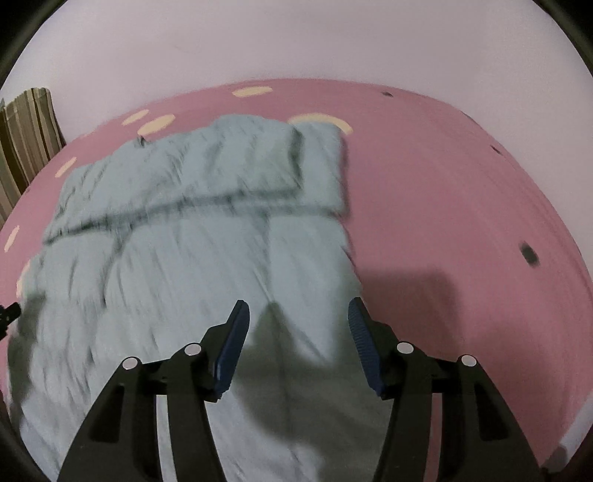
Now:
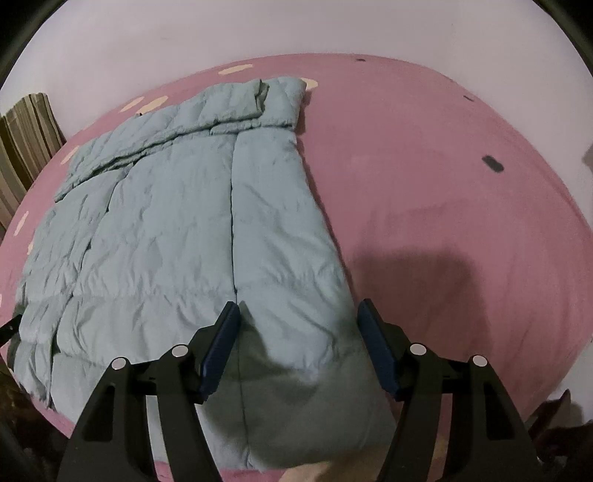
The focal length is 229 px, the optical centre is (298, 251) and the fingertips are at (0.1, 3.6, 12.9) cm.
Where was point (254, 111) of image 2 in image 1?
[289, 182]
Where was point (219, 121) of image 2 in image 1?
[244, 191]
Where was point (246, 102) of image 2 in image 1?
[278, 163]
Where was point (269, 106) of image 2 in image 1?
[308, 175]
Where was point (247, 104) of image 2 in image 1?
[279, 167]
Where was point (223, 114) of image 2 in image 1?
[248, 180]
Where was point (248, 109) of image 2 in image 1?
[282, 178]
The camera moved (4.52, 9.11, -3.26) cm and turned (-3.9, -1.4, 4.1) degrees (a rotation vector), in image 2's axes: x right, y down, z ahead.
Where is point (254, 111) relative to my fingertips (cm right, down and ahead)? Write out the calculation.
Match in image 1: (289, 182)
Lens distortion: too large to triangulate
Estimated depth ≈ 22.6 cm
Right of the camera ≈ -5.1 cm
Down from the camera ≈ -16.1 cm
From the fingertips = (right, down, depth) − fingertips = (-5.1, -16.1, 22.6) − (0.1, 3.6, 12.9) = (-5.2, -19.7, 9.7) cm
Between the fingers? no
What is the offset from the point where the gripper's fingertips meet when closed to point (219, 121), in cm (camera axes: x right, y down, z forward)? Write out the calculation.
Match in image 1: (244, 191)
Lens distortion: too large to triangulate
Estimated depth ≈ 23.1 cm
Right of the camera ≈ -9.4 cm
Down from the camera ≈ -15.5 cm
From the fingertips = (right, down, depth) − fingertips = (-9.4, -15.5, 23.1) − (0.1, 3.6, 12.9) = (-9.5, -19.1, 10.2) cm
Between the fingers? no
